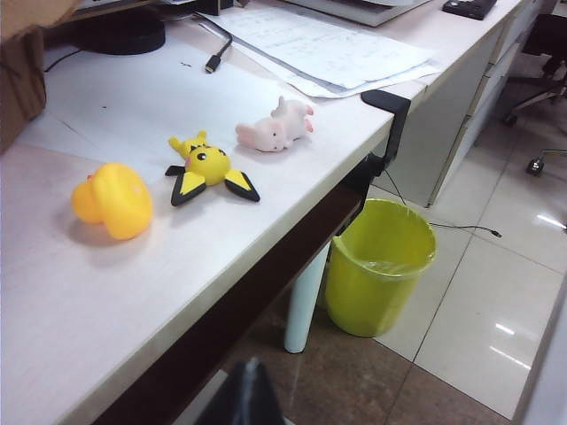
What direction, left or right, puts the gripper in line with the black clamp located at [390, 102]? Right.
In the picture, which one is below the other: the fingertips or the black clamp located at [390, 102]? The fingertips.
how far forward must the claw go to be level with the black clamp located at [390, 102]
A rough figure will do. 39 cm.
